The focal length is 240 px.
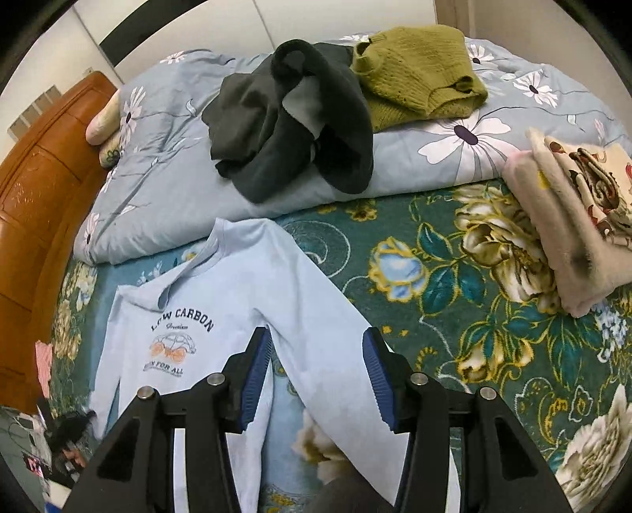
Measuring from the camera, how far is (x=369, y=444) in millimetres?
202

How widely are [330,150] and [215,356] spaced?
30.9 centimetres

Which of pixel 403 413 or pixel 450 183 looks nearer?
pixel 403 413

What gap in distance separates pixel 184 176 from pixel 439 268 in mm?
508

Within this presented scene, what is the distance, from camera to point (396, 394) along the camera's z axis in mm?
71

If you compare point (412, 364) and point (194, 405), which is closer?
point (194, 405)

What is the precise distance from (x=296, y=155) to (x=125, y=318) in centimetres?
43.9

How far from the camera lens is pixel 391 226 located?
0.308 metres

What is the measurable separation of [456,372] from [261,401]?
219 millimetres

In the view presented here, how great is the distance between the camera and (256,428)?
0.765 ft

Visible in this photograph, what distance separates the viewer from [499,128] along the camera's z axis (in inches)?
10.21

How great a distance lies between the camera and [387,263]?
0.946 feet

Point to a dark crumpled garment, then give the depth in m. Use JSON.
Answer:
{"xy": [292, 118], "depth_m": 0.237}

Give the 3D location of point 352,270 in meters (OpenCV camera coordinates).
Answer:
(0.045, -0.001, 0.297)

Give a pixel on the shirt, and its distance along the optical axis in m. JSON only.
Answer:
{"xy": [253, 300], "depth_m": 0.304}

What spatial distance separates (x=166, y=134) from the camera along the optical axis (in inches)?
23.70

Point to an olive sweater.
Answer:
(419, 71)

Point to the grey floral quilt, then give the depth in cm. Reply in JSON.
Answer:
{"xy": [158, 190], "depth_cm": 45.8}

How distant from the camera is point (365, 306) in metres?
0.274

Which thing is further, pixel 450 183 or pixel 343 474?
pixel 450 183

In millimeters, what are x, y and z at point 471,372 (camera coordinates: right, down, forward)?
(166, 108, 208)
